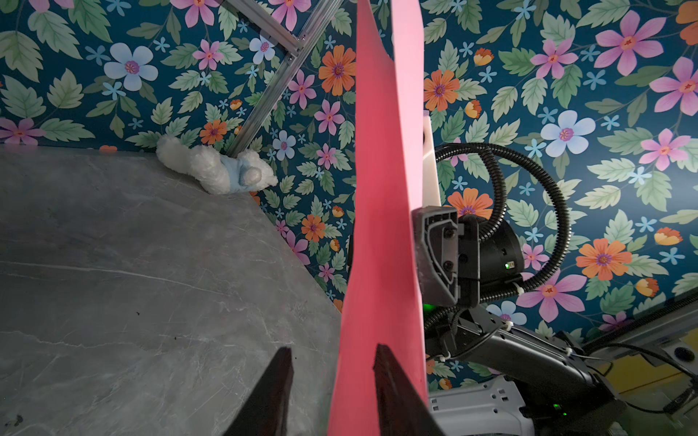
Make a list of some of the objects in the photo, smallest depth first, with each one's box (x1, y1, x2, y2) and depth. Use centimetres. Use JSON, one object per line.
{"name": "white plush toy", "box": [156, 136, 278, 194], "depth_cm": 58.0}
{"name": "metal frame", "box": [227, 0, 343, 157], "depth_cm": 63.4}

